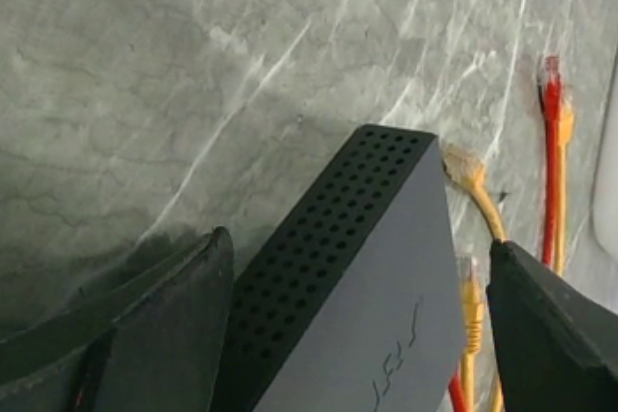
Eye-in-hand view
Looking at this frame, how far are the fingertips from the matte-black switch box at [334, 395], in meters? about 0.037 m
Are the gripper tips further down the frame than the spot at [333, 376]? no
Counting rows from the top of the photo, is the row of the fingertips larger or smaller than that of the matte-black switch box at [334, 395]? smaller
